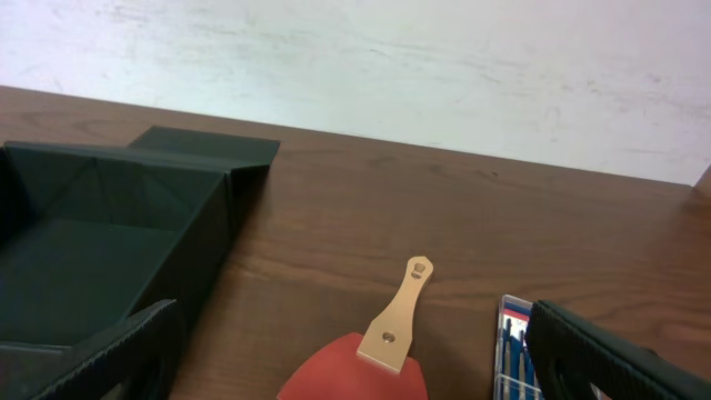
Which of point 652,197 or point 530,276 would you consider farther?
point 652,197

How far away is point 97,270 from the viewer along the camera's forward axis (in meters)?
0.31

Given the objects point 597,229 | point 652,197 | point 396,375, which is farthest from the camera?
point 652,197

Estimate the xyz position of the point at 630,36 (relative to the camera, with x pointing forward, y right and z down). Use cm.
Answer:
(49.8, 38.9, -22.6)

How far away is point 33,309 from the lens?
0.892 ft

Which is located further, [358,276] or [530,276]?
[530,276]

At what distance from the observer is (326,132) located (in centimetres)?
61.5

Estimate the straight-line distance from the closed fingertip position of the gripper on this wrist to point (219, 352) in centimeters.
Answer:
20.9

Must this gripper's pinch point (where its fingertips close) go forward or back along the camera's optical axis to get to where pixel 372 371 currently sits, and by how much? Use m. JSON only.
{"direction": "forward", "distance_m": 0.156}

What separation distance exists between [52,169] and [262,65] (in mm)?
329

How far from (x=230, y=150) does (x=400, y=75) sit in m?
0.28

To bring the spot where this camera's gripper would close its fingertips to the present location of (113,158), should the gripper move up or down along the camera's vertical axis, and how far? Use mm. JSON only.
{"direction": "up", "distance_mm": 70}

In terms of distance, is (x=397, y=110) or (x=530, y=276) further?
(x=397, y=110)

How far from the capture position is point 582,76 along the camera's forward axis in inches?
20.95

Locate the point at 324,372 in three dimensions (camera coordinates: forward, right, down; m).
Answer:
(0.251, -0.019, 0.122)

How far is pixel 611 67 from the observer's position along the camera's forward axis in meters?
0.52

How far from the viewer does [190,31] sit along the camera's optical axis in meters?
0.55

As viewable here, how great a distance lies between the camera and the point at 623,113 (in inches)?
21.91

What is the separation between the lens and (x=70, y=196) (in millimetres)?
340

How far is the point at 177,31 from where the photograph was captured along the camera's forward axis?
54.7 cm

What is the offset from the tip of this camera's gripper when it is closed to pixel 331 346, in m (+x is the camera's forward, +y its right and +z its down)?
(0.176, -0.015, 0.076)

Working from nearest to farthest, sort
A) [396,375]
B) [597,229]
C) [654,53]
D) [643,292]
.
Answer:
[396,375], [643,292], [597,229], [654,53]

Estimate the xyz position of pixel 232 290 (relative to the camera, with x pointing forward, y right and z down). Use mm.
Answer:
(312, -103, 80)

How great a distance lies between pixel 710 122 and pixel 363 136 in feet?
1.77

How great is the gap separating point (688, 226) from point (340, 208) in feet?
1.61

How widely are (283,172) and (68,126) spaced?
1.108ft

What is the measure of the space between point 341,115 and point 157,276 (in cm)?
43.6
